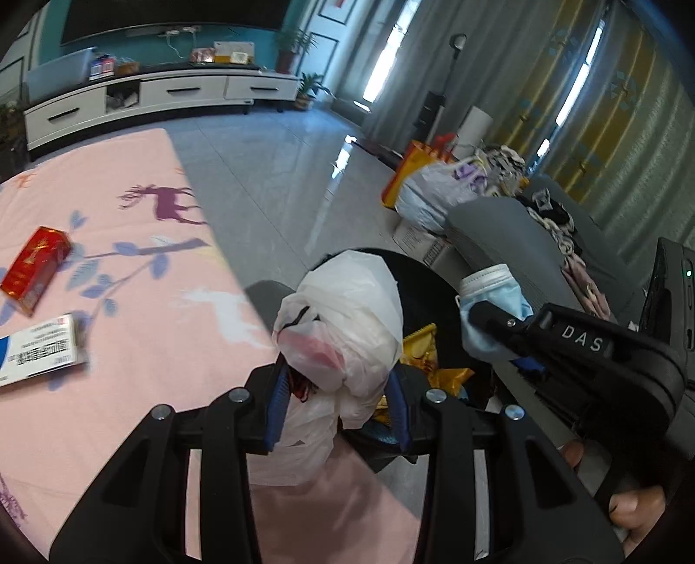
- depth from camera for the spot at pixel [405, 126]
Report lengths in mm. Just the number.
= 1834
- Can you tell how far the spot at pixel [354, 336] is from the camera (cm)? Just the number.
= 9.3
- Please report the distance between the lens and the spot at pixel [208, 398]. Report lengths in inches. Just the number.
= 6.0
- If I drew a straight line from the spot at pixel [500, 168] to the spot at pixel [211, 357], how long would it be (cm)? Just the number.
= 131.0
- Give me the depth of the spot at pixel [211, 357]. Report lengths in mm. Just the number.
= 172
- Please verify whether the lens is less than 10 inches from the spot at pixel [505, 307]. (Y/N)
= Y.
